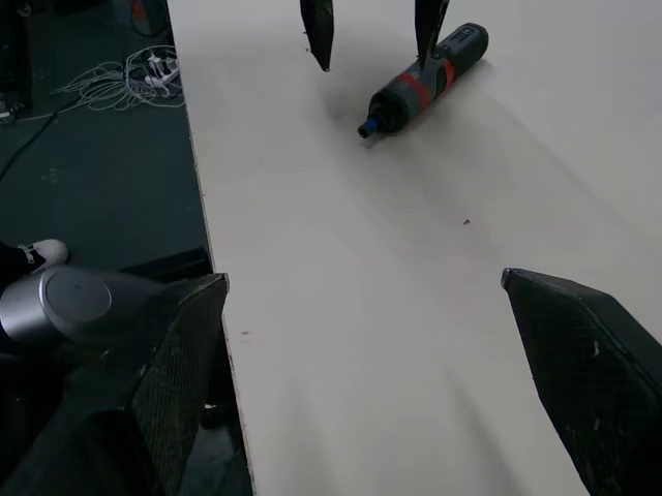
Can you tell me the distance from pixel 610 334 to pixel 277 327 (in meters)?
0.182

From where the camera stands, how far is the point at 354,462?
0.192 meters

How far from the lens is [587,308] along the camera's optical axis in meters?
0.071

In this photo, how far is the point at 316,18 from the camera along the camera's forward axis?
0.260 meters

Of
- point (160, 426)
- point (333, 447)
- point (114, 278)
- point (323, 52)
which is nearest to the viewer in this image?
point (160, 426)

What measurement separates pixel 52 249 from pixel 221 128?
111.5 cm

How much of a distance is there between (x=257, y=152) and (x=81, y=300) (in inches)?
8.16

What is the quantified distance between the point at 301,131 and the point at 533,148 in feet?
0.592

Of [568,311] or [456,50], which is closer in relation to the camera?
[568,311]

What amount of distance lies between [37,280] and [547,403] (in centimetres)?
39.3

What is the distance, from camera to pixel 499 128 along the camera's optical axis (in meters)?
0.327

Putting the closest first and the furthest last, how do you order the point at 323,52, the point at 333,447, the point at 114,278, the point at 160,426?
the point at 160,426, the point at 333,447, the point at 323,52, the point at 114,278

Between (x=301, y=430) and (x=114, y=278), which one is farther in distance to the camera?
(x=114, y=278)

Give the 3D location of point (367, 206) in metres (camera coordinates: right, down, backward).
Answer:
(0.028, -0.029, -0.278)

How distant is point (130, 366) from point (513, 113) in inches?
14.13

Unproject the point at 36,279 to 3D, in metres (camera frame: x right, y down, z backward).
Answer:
(-0.249, 0.027, -0.347)

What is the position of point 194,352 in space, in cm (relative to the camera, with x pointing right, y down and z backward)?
(-2.5, 2.0, -7.9)

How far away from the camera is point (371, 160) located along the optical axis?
30.2 cm

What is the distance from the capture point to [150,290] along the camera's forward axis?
42.8cm

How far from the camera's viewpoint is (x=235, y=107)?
1.101 ft

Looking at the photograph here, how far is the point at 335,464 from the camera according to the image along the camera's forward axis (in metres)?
0.191

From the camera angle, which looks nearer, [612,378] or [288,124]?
[612,378]

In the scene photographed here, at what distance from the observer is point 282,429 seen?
0.199m
